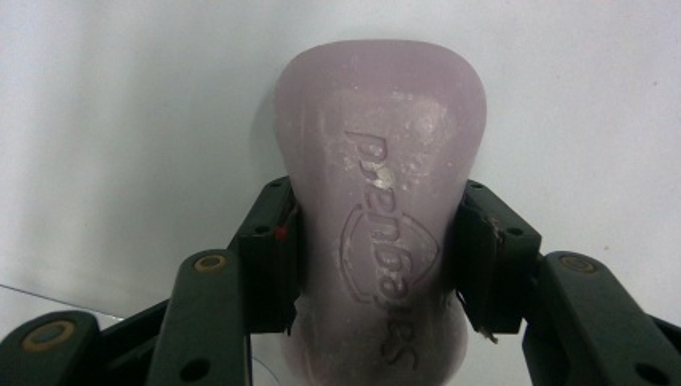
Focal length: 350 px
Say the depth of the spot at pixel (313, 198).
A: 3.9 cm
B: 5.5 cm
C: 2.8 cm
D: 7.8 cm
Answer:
D
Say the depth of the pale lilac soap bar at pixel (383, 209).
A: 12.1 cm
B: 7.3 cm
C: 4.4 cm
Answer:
B
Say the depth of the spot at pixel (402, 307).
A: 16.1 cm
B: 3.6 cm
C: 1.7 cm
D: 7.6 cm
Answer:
D
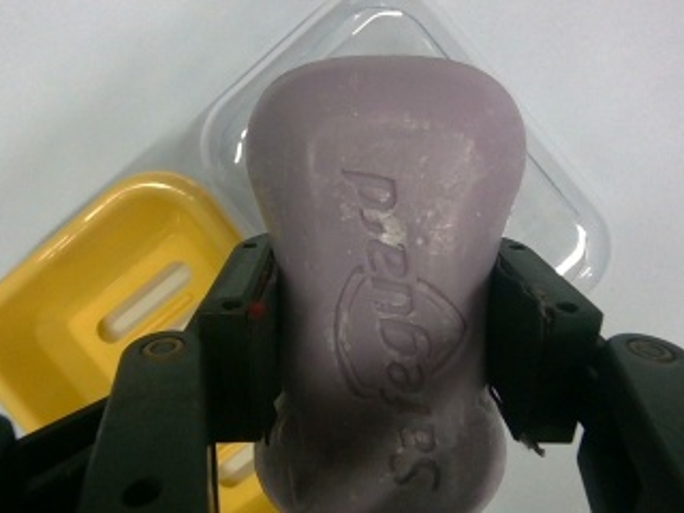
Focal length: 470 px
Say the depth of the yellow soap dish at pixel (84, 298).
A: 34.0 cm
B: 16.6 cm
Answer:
B
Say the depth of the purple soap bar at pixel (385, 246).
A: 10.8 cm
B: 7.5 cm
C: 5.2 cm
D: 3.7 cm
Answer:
B
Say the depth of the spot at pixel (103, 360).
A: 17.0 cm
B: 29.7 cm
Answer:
A
